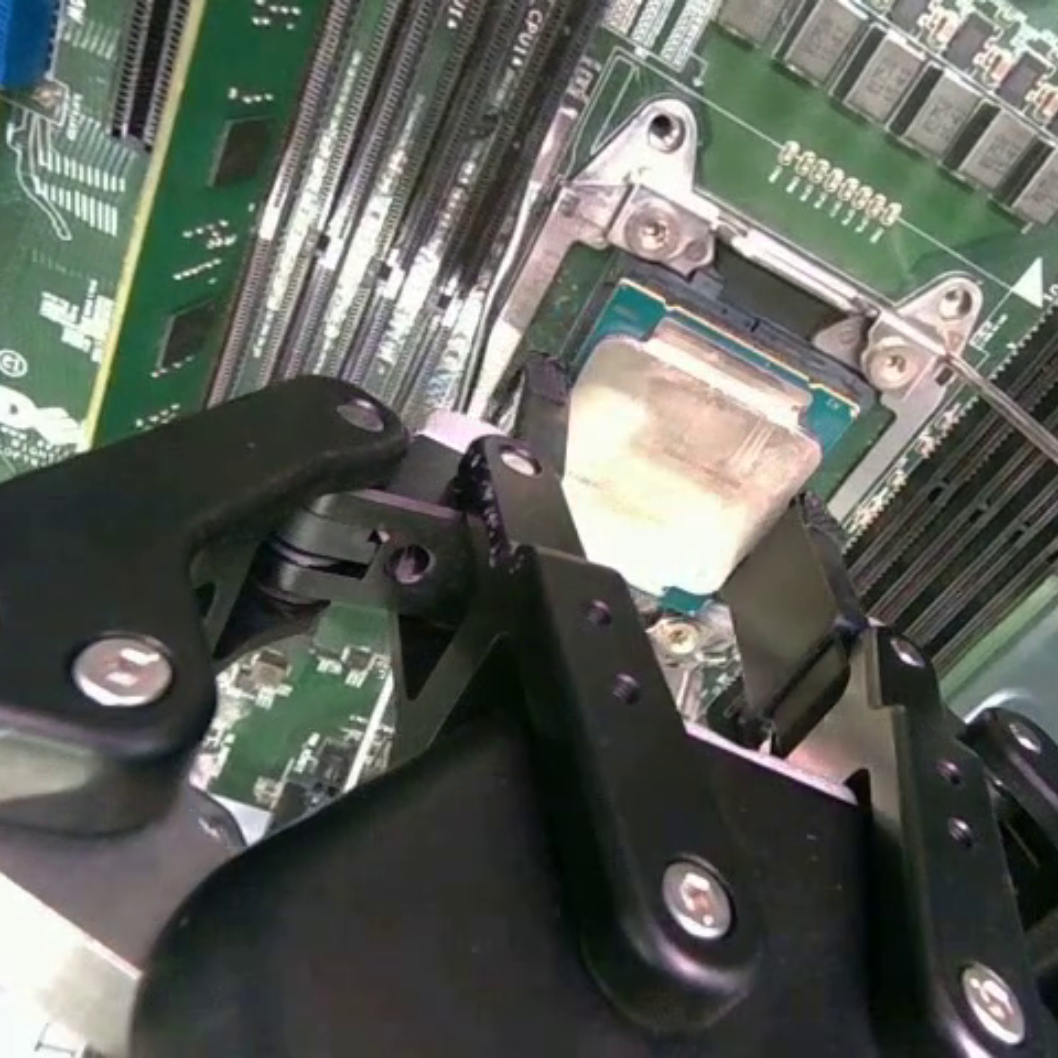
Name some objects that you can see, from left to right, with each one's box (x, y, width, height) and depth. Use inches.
1. green RAM module: [90, 0, 234, 443], 4.3 in
2. black memory slot: [110, 0, 80, 150], 4.6 in

